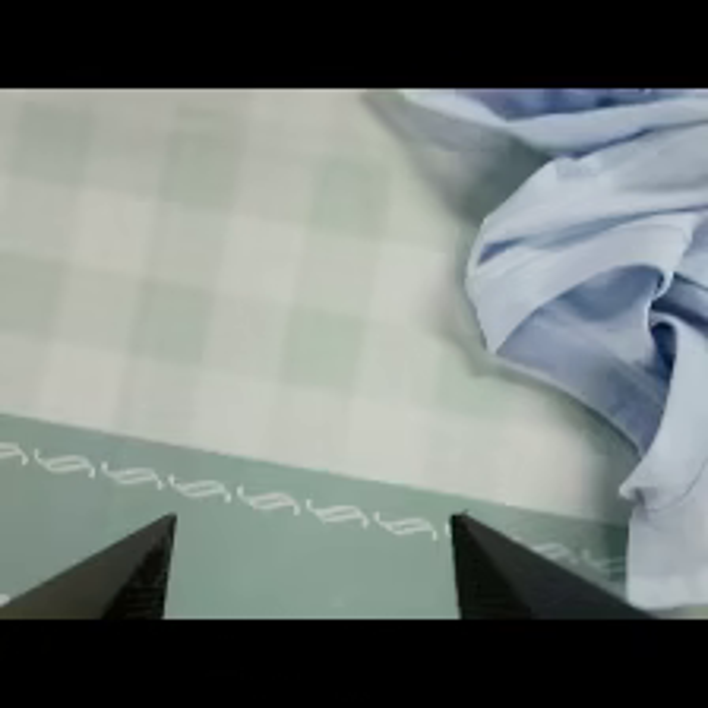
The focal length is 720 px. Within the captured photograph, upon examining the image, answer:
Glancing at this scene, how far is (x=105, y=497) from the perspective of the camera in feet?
1.200

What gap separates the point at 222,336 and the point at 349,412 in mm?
76

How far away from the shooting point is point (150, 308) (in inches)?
14.87

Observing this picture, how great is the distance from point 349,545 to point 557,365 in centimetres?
14.0

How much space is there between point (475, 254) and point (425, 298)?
0.034m

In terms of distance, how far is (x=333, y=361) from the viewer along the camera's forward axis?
0.374m

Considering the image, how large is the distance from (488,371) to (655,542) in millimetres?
117

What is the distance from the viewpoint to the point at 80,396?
1.223 ft

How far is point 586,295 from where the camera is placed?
0.364m

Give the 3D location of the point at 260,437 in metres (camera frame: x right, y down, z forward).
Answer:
(-0.023, 0.022, 0.369)

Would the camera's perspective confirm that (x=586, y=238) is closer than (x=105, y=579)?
No

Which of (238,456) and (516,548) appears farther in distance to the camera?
(238,456)

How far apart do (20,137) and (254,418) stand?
197mm

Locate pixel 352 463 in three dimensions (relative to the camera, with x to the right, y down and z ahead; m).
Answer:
(0.023, 0.035, 0.367)

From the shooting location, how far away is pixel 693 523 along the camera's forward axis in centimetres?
36.1

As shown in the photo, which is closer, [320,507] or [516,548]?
[516,548]

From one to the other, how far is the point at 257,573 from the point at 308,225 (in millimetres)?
181

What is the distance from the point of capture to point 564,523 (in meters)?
0.362

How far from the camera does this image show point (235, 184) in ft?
1.263

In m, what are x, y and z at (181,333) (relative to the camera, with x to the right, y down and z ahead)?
(-0.065, -0.032, 0.376)

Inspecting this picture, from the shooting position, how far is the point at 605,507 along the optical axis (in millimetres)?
363
